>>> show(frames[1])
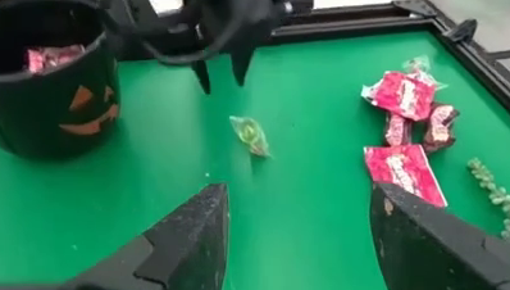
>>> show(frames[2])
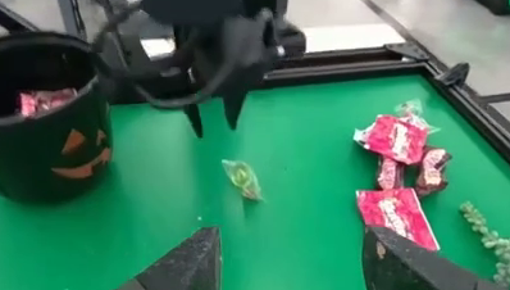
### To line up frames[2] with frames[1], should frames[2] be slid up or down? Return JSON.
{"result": "up"}

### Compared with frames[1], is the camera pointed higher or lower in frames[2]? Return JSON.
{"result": "higher"}

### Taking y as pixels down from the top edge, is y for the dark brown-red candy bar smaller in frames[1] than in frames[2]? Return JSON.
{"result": "yes"}

